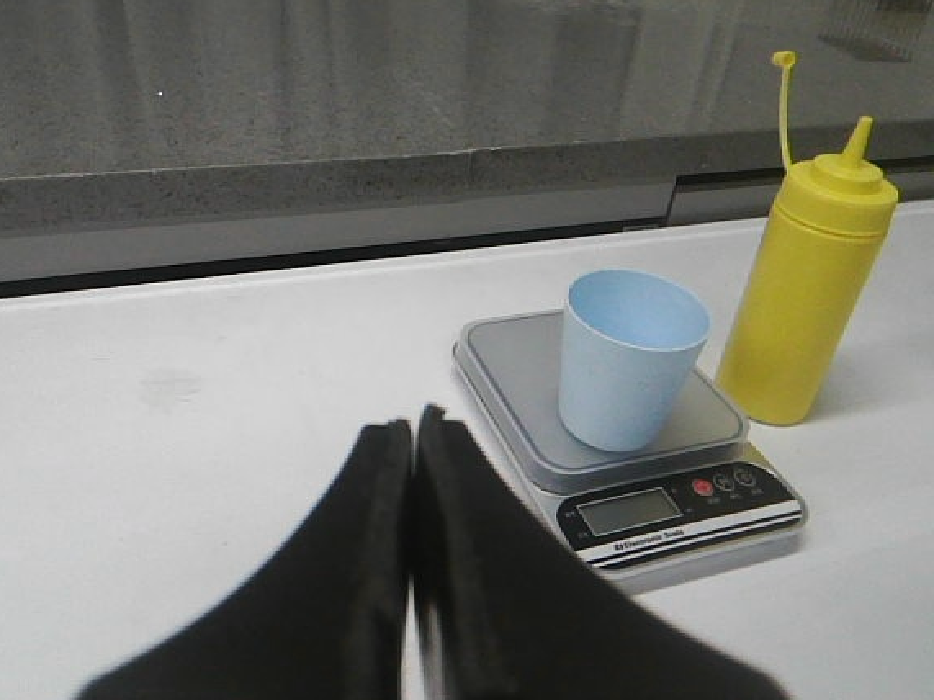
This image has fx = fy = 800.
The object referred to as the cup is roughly 10.1 cm long.
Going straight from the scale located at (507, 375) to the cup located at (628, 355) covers 11.8 cm.
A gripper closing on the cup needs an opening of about 6.9 cm.
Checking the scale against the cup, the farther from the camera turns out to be the scale.
